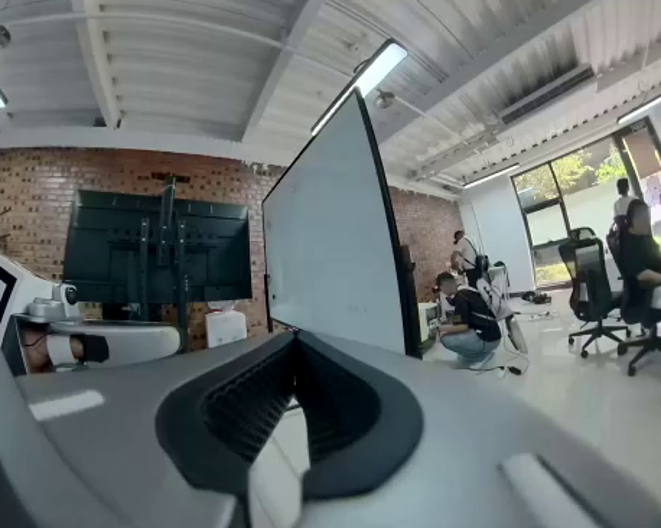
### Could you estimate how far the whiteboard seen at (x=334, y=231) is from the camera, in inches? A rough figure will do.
Estimated at 30 inches.

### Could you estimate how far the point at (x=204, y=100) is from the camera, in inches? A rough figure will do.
Estimated at 54 inches.

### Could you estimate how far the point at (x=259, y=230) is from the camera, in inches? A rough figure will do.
Estimated at 75 inches.

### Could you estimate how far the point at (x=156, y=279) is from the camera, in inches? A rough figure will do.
Estimated at 37 inches.

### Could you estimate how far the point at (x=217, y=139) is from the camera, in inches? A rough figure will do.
Estimated at 69 inches.

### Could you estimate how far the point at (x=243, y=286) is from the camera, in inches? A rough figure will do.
Estimated at 50 inches.

